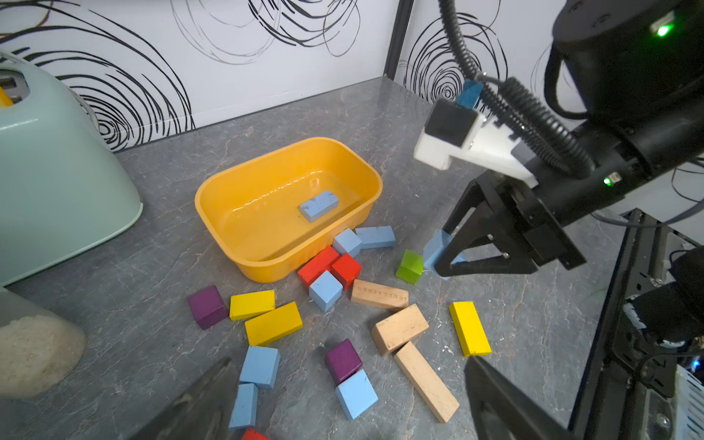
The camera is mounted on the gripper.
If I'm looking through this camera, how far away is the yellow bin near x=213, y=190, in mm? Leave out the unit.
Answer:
338
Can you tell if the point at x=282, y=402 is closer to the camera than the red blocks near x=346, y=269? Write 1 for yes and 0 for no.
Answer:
1
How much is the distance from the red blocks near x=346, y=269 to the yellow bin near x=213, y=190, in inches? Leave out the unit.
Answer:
8.2
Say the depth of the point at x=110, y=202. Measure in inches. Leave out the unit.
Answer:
11.6
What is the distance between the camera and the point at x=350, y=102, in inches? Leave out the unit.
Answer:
25.9
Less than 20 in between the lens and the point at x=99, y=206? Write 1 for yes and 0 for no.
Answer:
1
